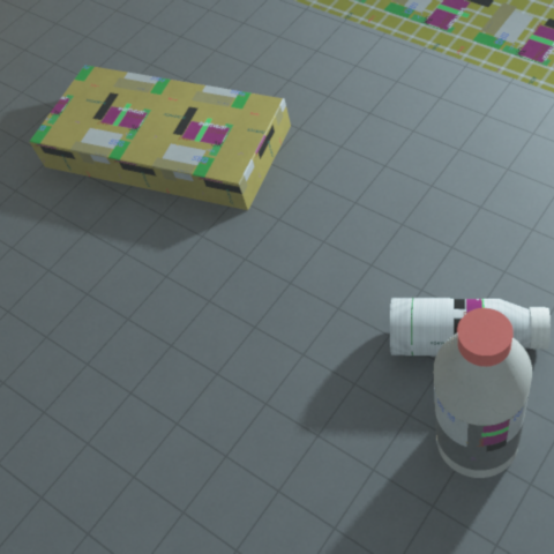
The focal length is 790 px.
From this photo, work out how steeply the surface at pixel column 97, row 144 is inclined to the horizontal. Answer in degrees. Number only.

0

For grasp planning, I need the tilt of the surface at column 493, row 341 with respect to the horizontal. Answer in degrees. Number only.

0

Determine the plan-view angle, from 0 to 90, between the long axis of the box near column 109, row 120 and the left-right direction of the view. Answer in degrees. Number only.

22

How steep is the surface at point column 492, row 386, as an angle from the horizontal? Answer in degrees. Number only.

62

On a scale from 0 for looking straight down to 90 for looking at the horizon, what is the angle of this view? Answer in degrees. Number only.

35

